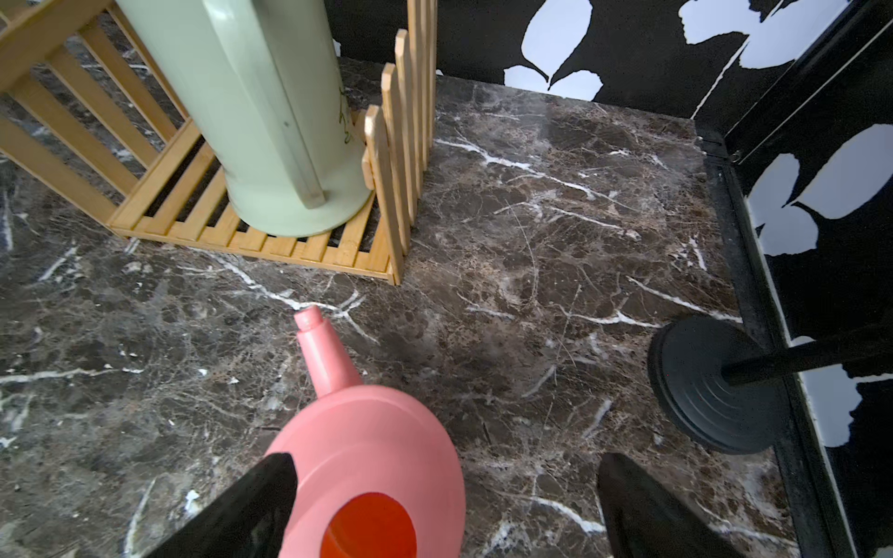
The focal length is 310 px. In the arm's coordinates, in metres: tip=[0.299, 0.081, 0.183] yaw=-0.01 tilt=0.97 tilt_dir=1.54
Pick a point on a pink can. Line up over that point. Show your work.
Pink can: at (368, 459)
Going straight down, the gripper lands at: (440, 468)
Offset right in the picture ≈ -0.033 m
Offset up in the picture ≈ 0.004 m
Picture right, in the arm's axes = (cos(yaw), sin(yaw)) = (cos(-0.01), sin(-0.01)) = (1.000, -0.010)
Picture up, in the arm's axes = (-sin(yaw), cos(yaw)) = (0.010, 1.000)
Move = offset right × picture right + offset up × picture up = -0.033 × (1.000, -0.010) + 0.004 × (0.010, 1.000) = (-0.033, 0.004) m
Goal = tip + move = (0.299, 0.081) + (-0.033, 0.004) = (0.266, 0.085) m
Length of the move = √((-0.033)² + 0.004²) = 0.033 m
Lined up before moving (within 0.02 m)? 0.033 ≥ 0.02, so no
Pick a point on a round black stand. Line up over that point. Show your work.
Round black stand: at (710, 381)
Going straight down, the gripper lands at: (440, 468)
Offset right in the picture ≈ 0.233 m
Offset up in the picture ≈ 0.064 m
Picture right, in the arm's axes = (cos(yaw), sin(yaw)) = (cos(-0.01), sin(-0.01)) = (1.000, -0.010)
Picture up, in the arm's axes = (-sin(yaw), cos(yaw)) = (0.010, 1.000)
Move = offset right × picture right + offset up × picture up = 0.233 × (1.000, -0.010) + 0.064 × (0.010, 1.000) = (0.234, 0.062) m
Goal = tip + move = (0.299, 0.081) + (0.234, 0.062) = (0.533, 0.143) m
Length of the move = √(0.234² + 0.062²) = 0.242 m
Lined up before moving (within 0.02 m)? 0.242 ≥ 0.02, so no
